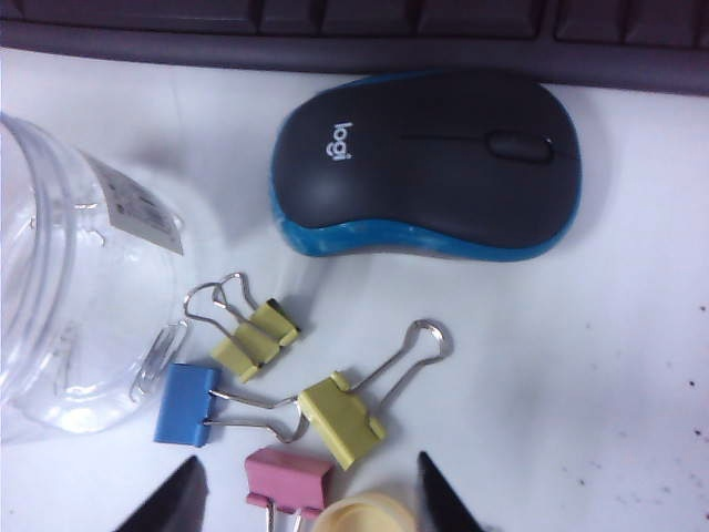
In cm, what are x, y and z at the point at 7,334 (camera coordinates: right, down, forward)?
(-8.6, 1.7, 12.3)

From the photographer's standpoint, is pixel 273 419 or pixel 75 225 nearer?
pixel 75 225

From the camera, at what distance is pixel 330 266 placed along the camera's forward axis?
17.4cm

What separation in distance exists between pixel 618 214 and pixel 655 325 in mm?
34

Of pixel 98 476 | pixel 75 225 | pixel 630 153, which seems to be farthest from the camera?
pixel 98 476

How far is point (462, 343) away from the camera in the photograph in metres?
0.157

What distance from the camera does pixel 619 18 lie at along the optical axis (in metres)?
0.147

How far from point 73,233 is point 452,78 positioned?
0.112 m

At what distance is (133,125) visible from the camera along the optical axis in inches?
8.28

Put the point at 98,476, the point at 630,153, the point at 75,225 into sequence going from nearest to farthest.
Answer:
the point at 75,225, the point at 630,153, the point at 98,476

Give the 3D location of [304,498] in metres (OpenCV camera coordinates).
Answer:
(-0.017, 0.071, 0.153)

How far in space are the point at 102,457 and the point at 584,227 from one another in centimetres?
18.2

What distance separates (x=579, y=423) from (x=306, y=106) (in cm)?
12.4

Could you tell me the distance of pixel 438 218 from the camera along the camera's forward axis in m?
0.137

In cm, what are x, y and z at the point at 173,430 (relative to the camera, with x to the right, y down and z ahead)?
(-6.1, 5.5, 16.6)

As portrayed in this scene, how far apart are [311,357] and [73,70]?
6.79 inches

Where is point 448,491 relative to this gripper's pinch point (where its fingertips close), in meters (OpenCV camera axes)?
(0.023, 0.001, -0.012)

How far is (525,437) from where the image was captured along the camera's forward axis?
5.79 inches

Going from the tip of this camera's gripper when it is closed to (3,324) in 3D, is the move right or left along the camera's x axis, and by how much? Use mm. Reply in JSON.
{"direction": "left", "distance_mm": 78}

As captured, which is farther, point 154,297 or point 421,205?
point 154,297

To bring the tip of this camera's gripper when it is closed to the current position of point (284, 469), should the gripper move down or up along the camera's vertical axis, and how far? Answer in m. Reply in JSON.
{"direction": "down", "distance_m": 0.025}

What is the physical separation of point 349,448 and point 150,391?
0.080 meters

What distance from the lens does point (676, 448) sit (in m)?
0.137

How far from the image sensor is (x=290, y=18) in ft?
0.576

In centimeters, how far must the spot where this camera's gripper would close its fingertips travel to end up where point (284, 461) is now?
6.8

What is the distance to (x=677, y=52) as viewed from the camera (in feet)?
0.468

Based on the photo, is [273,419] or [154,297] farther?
[154,297]
